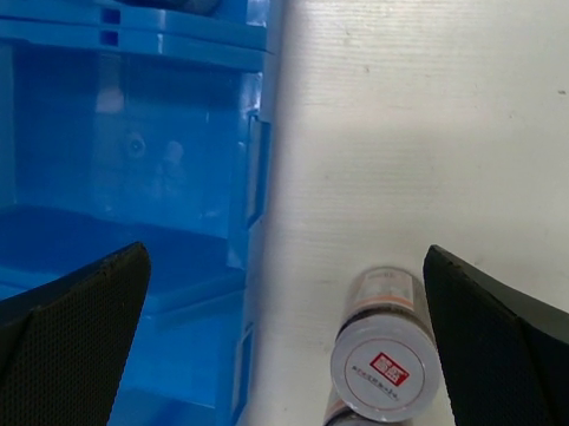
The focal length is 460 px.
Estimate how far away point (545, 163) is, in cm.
30.9
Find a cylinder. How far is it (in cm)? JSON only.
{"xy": [384, 358], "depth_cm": 25.6}
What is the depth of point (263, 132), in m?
0.31
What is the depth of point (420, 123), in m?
0.32
